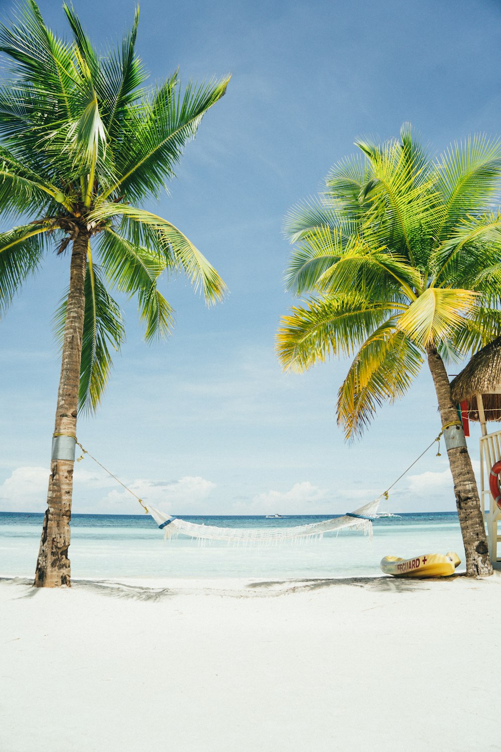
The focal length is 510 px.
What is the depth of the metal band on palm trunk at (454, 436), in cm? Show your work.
Opposite edges: (452, 425), (457, 448)
Physical span ≈ 21.2 cm
Span in pixels = √((457 - 452)² + (448 - 425)²) = 24 px
Distance = focal length × physical span / span in pixels = 510 × 21.2 / 24 = 450.5 cm
